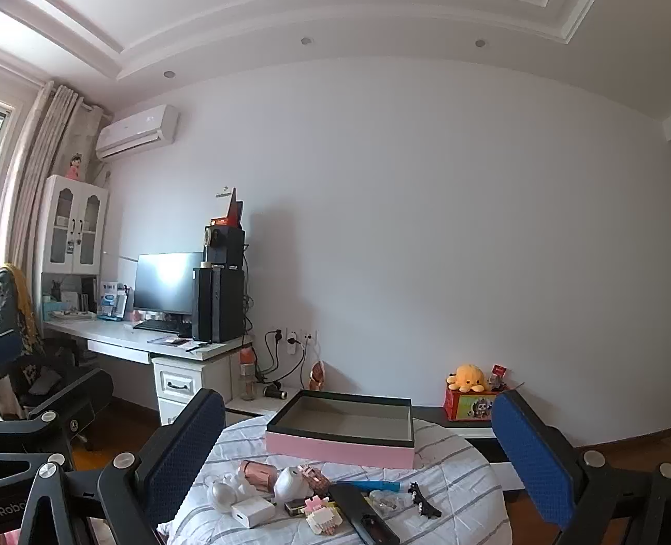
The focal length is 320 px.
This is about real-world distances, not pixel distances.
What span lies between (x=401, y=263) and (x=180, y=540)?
5.079 ft

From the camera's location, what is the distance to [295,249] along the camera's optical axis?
1764mm

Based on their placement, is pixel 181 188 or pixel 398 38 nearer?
pixel 398 38

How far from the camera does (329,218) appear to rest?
5.730 ft

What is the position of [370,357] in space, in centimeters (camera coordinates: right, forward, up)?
(18.5, 164.6, -45.1)

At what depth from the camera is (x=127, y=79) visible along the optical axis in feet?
5.769

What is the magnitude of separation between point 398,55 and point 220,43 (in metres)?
1.160

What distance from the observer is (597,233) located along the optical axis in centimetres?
146.7

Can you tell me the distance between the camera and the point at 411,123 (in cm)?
171.8

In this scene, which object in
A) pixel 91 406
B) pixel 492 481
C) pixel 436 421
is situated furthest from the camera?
pixel 436 421

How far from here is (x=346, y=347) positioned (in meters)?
1.672

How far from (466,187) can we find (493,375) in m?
1.050

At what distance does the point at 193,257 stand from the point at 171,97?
4.931 feet

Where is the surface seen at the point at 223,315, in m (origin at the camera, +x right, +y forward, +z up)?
(-0.551, 1.493, -0.204)

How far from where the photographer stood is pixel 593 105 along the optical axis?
1498 millimetres

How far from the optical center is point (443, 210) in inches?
64.85

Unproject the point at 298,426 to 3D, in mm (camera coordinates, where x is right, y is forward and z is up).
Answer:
(-87, 648, -338)

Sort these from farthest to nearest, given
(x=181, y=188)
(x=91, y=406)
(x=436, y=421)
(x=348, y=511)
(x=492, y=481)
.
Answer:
(x=181, y=188) → (x=436, y=421) → (x=492, y=481) → (x=348, y=511) → (x=91, y=406)

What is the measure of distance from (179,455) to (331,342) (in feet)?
5.405

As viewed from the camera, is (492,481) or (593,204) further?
(593,204)

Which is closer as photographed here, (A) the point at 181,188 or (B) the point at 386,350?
(B) the point at 386,350

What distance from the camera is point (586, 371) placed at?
1412 mm

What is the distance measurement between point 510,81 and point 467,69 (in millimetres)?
306
